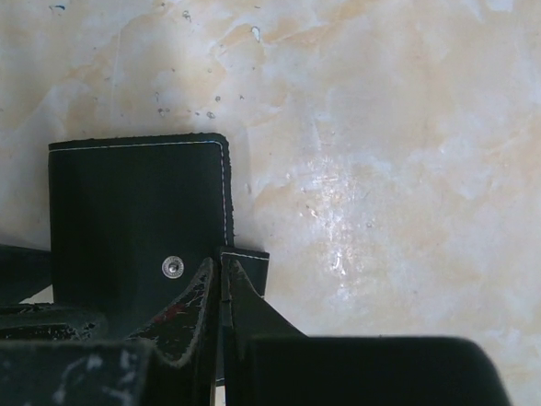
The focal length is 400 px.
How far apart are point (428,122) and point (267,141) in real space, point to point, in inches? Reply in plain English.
The 3D distance between point (428,122) and point (267,141) comes to 2.8 inches.
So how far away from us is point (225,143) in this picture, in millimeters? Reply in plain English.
The estimated depth of point (225,143) from the camera is 166 millimeters.
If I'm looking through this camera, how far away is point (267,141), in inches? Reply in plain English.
Relative to the camera, point (267,141) sits at a depth of 6.9 inches.
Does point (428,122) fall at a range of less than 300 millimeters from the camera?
yes
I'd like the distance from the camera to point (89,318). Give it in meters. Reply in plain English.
Point (89,318) lies at roughly 0.140 meters from the camera.
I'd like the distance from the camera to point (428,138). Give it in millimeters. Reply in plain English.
Looking through the camera, point (428,138) is about 182 millimeters away.
